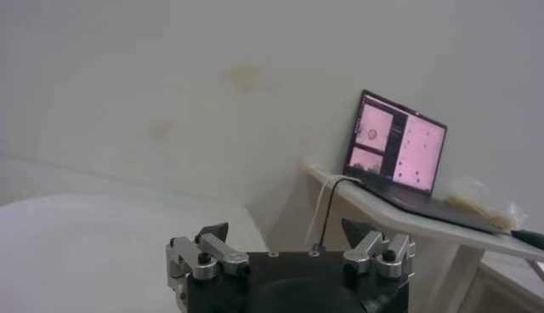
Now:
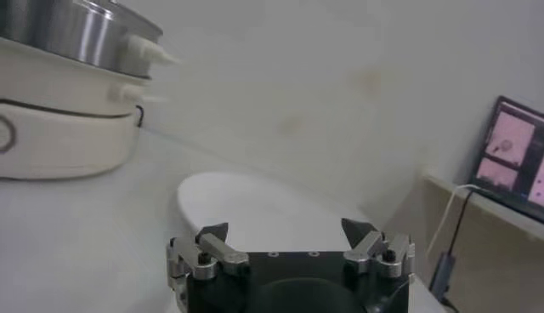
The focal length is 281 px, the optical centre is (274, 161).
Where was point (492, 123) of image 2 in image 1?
[359, 115]
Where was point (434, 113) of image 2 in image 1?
[308, 108]
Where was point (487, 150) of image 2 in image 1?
[357, 140]
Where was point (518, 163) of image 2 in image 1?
[383, 149]
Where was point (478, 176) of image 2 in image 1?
[351, 164]
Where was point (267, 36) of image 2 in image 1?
[118, 32]
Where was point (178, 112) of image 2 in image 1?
[12, 124]
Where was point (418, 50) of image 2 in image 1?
[285, 48]
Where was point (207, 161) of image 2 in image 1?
[54, 180]
